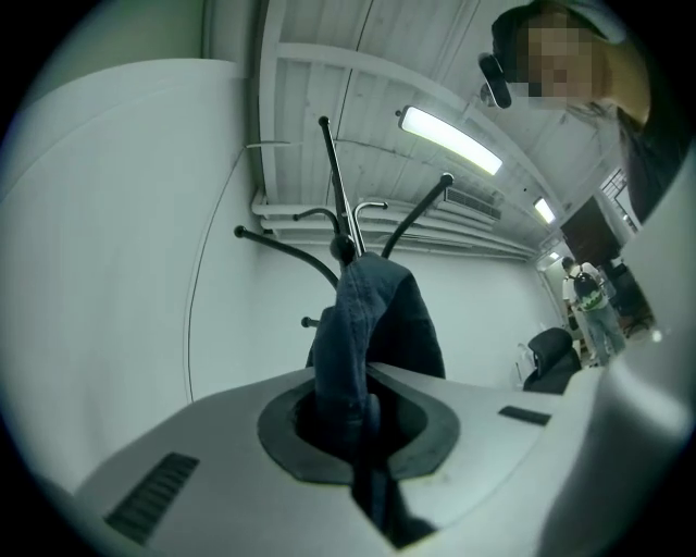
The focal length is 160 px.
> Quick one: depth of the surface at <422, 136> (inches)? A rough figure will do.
Depth: 36 inches.
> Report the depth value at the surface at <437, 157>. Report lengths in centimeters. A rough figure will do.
It's 131 centimeters away.
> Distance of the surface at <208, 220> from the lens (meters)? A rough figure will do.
About 0.63 meters.
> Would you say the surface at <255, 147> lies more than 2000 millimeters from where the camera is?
No.
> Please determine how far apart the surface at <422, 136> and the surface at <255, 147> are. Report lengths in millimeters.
Roughly 1310 millimeters.
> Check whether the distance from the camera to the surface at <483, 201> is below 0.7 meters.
No.
